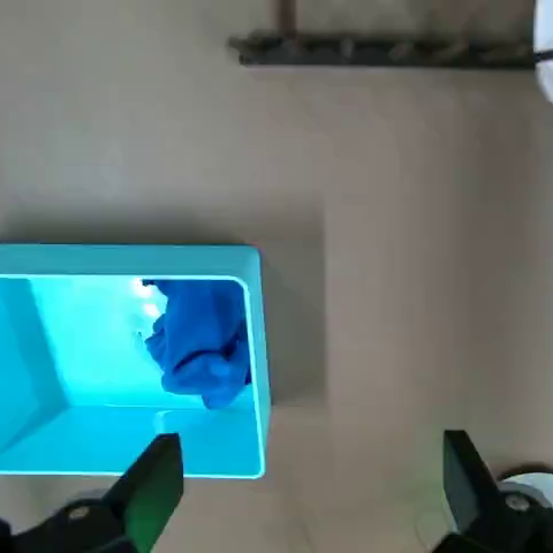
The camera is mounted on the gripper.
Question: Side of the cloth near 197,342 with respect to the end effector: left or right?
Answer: left

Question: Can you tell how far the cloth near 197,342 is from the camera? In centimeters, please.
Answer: 45.6

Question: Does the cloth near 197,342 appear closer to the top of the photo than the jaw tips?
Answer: yes

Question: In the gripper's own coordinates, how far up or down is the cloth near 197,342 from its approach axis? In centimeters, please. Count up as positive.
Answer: -4.6

